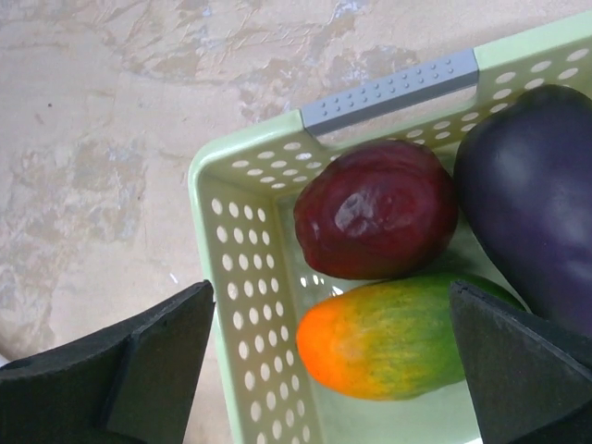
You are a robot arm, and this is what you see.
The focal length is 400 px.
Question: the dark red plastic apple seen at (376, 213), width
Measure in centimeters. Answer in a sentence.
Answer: From the image, the width of the dark red plastic apple seen at (376, 213) is estimated at 8.1 cm.

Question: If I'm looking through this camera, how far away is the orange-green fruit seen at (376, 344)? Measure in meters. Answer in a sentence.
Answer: Seen from the camera, the orange-green fruit seen at (376, 344) lies at a depth of 0.193 m.

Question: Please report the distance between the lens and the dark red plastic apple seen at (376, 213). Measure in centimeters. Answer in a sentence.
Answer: In this image, the depth of the dark red plastic apple seen at (376, 213) is roughly 18.8 cm.

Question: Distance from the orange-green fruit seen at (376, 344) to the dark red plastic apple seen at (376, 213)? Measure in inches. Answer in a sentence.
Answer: Taking depth into account, the dark red plastic apple seen at (376, 213) and the orange-green fruit seen at (376, 344) are 2.5 in apart.

